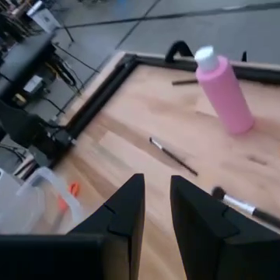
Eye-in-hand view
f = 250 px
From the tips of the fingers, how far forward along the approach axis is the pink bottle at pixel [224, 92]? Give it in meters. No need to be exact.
0.28 meters
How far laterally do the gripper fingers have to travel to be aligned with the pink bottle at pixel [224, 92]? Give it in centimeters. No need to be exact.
right by 12 centimeters
